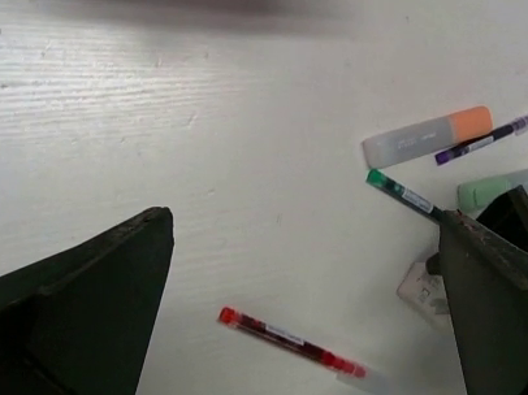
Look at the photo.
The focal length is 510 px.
> From the fingertips, how far forward (along the gripper axis) is the green marker located at [376, 178]?
A) 14.4 cm
B) 98.9 cm
C) 52.0 cm
D) 27.4 cm
A) 14.4 cm
> Identify whether the green marker located at [376, 178] is left or right of the gripper in the image.
A) left
B) right
B) right
